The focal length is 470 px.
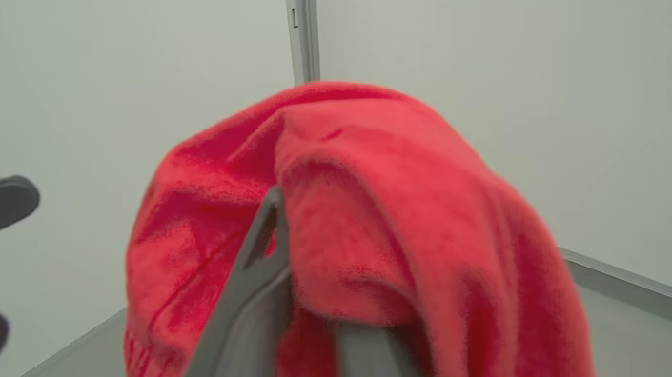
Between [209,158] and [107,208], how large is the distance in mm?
645

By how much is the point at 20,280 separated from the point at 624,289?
91.1 cm

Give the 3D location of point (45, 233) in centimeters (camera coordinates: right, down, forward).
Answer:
(-40.6, 6.5, 61.9)

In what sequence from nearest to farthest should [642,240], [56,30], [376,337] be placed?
[376,337] < [56,30] < [642,240]

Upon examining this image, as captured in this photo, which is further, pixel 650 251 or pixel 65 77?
pixel 650 251

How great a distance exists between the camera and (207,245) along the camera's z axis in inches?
4.65

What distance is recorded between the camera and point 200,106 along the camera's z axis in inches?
30.02

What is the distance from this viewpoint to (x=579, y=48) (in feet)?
2.20

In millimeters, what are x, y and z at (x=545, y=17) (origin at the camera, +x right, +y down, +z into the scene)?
(295, -242, 676)

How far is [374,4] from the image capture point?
816mm

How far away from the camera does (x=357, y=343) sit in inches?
2.79

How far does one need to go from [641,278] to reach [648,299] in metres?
0.04

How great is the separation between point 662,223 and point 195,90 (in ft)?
2.39

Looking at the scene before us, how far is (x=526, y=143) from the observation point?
77.7 centimetres

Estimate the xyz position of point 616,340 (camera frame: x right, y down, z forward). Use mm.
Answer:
(428, 232, 768)

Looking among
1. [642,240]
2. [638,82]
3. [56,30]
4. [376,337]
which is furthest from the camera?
[642,240]

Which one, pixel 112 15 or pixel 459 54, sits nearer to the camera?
pixel 112 15

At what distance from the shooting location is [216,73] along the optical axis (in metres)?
0.77

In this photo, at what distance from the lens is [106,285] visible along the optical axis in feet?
2.39

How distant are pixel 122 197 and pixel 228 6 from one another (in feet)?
1.16

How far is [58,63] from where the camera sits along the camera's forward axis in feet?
1.82

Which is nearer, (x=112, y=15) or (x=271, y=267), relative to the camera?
(x=271, y=267)

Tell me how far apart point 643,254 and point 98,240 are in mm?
827
